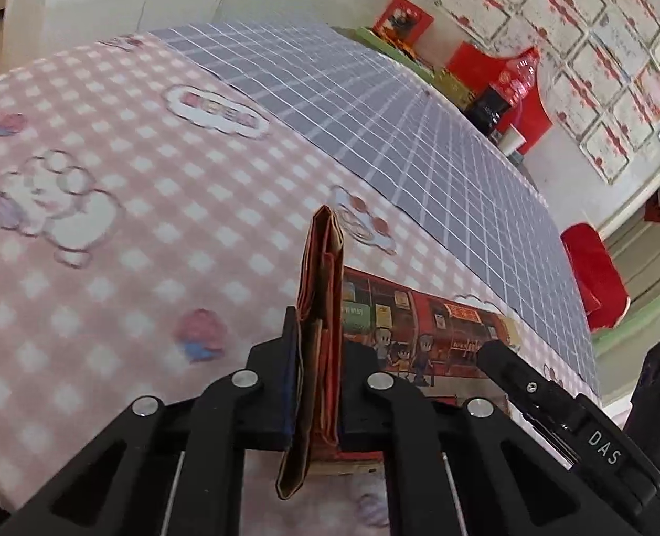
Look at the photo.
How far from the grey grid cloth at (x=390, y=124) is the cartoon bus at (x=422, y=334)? roughly 37.3 cm
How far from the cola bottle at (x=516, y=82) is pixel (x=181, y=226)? roughly 99.1 cm
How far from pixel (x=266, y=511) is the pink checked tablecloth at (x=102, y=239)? roughly 14.7 cm
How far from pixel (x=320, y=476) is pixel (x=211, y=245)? roughly 13.2 cm
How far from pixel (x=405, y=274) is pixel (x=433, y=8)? roughly 120.7 cm
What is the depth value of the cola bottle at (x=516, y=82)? 72.3 cm, roughly.
